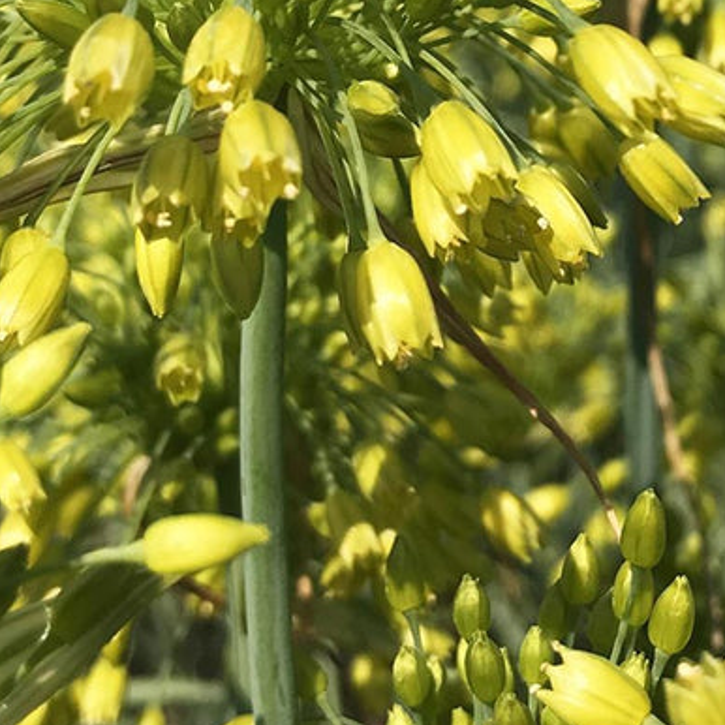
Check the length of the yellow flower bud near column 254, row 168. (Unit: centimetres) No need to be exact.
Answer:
1
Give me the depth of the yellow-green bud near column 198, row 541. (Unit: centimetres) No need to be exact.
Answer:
16
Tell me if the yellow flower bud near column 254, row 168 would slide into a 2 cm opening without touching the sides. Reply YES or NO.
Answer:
YES.
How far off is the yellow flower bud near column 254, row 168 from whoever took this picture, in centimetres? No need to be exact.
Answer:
17
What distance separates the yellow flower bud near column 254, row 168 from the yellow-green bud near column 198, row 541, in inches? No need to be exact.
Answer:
1
